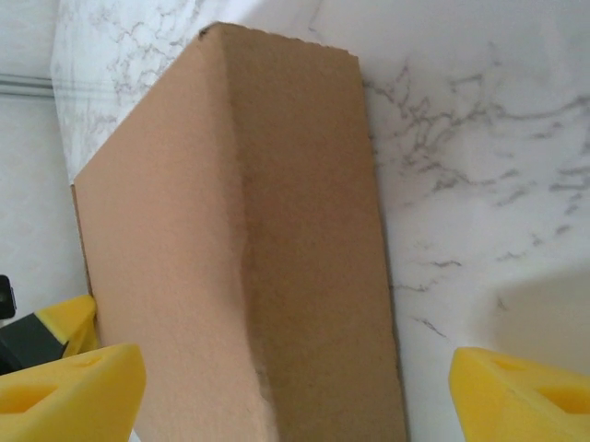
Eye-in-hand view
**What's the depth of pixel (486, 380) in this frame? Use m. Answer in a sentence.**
Its depth is about 0.08 metres.

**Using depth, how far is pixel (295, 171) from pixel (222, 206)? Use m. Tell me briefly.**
Just about 0.02 metres.

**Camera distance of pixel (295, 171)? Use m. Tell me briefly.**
Somewhere near 0.10 metres.

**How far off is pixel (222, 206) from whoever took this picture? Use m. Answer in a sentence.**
It's roughly 0.09 metres from the lens.

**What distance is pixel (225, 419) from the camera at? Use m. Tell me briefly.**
Around 0.12 metres.

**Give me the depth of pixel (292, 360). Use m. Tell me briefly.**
Approximately 0.10 metres.

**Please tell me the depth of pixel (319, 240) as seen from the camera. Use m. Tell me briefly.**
About 0.10 metres.

